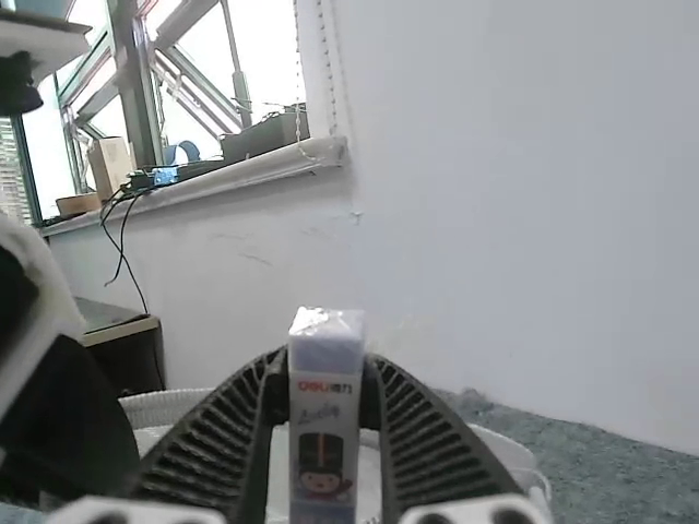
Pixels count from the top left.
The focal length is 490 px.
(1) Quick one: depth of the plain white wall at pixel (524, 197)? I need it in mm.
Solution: 382
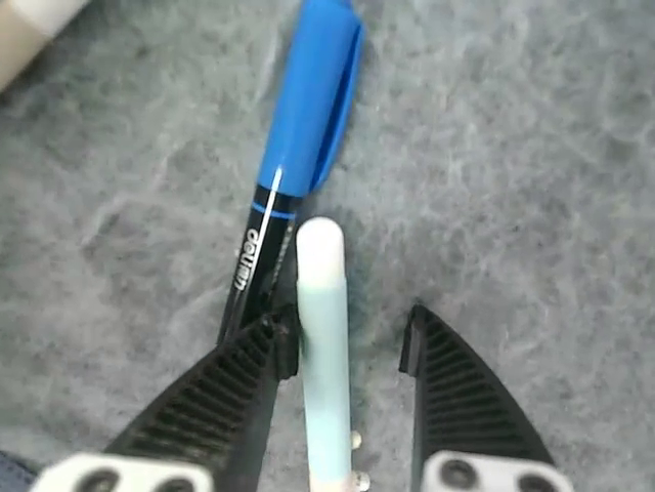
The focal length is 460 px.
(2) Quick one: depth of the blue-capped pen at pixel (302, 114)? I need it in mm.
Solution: 97
